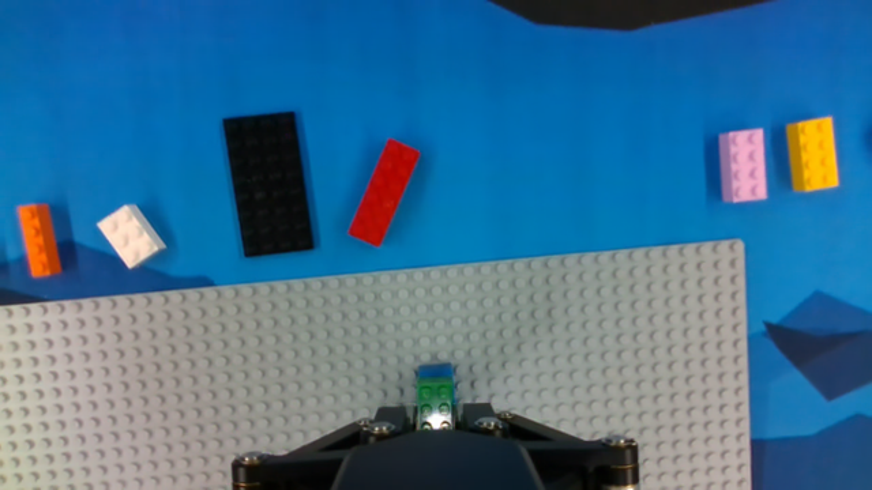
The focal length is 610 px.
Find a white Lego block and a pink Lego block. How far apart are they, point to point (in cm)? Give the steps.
White Lego block: pixel (132, 234), depth ~ 27.3 cm
Pink Lego block: pixel (743, 166), depth ~ 28.3 cm
Difference across the image ~ 27.6 cm
Depth difference = 28.3 - 27.3 = 1.0 cm
Total distance = sqrt(difference across the image**2 + depth difference**2) = sqrt(27.6**2 + 1.0**2) = 27.6 cm
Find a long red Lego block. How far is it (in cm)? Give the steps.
Position in the image: (384, 193)
Opposite edges: (363, 239), (405, 144)
Size in the image = sqrt((405 - 363)**2 + (239 - 144)**2) = 104 px
Real size ~ 4.7 cm
Depth = focal length * real size / size in the image = 610 * 4.7 / 104 = 27.6 cm
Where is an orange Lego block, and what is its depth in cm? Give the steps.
Position in the image: (38, 238)
Opposite edges: (32, 205), (46, 275)
Size in the image = sqrt((46 - 32)**2 + (275 - 205)**2) = 71 px
Real size ~ 3.2 cm
Depth = focal length * real size / size in the image = 610 * 3.2 / 71 = 27.5 cm
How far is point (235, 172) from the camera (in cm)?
28.0
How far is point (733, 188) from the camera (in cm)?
28.4
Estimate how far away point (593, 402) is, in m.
0.30
